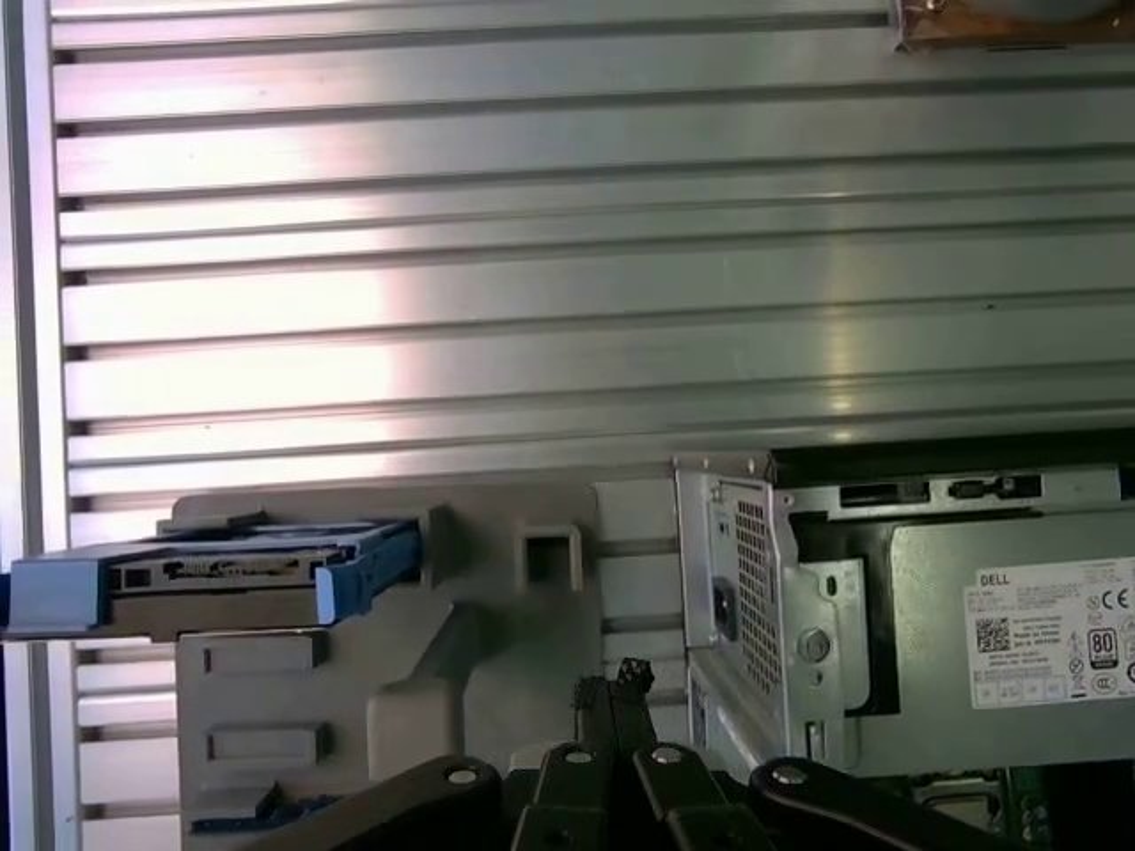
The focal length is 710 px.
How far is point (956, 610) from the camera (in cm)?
21.1
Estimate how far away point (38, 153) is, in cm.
37.0
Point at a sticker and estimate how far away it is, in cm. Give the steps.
Location: (1050, 628)
Endpoints: (1047, 564), (1058, 703)
Span in the image = sqrt((1058 - 1047)^2 + (703 - 564)^2) = 139 px
True span ≈ 4.3 cm
Distance = focal length * true span / span in the image = 710 * 4.3 / 139 = 22.0 cm
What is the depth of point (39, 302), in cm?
36.8
